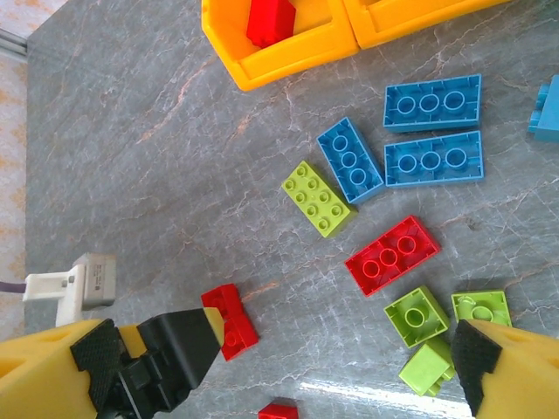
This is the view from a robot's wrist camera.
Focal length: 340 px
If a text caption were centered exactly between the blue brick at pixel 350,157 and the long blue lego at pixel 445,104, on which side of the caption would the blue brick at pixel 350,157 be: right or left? left
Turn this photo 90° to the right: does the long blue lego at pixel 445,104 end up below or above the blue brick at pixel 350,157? below
